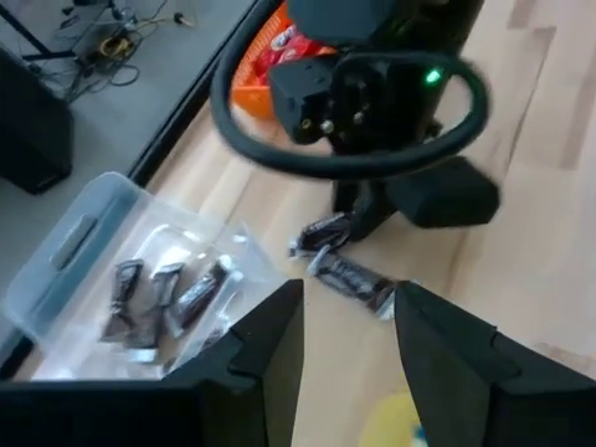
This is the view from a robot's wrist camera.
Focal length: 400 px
Operator: What's the distance to the spot at (278, 35) from the camera position? Measure in centimetres.
Robot: Approximately 43.9 cm.
Operator: What's the range from the camera to the spot at (0, 407)? Measure in centimetres.
Robot: Close to 3.6 cm.
Operator: depth of the spot at (533, 347)
Measure in centimetres.
Robot: 23.7 cm from the camera.
Operator: Please tell me the depth of the spot at (481, 236) as seen from the camera. Measure in centimetres.
Robot: I'd estimate 28.5 cm.
Operator: distance camera the spot at (86, 82)
Measure in centimetres.
Robot: Depth: 292.8 cm.
Operator: For this photo, is the spot at (121, 222) or the spot at (207, 335) closer to the camera?
Robot: The spot at (207, 335) is in front.
Operator: What is the true 3D distance from the spot at (481, 236) to the spot at (533, 347)? Measure in centimetres.
Robot: Around 8.2 cm, point to point.
